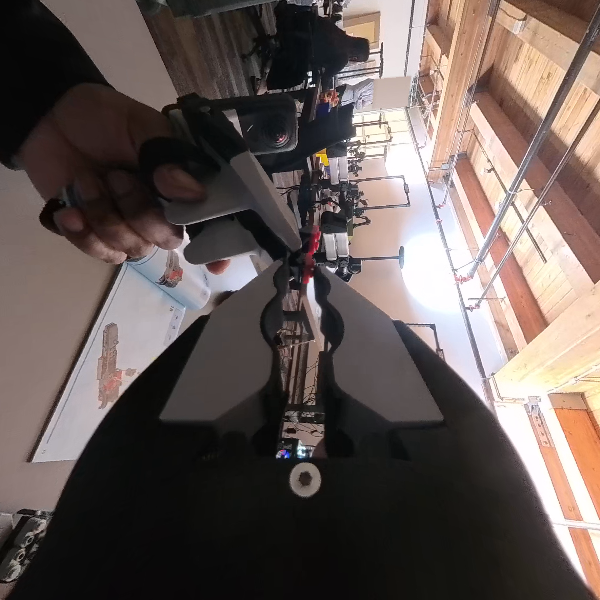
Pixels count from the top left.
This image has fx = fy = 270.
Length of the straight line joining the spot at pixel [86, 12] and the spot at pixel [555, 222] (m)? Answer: ~3.887 meters
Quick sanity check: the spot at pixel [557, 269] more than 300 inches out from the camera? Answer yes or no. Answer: No
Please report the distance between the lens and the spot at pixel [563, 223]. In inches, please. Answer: ~108.5 inches
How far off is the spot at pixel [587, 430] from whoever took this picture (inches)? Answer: ~107.5 inches
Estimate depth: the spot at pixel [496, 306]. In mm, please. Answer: ~4073 millimeters
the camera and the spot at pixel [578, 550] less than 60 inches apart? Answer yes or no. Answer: No
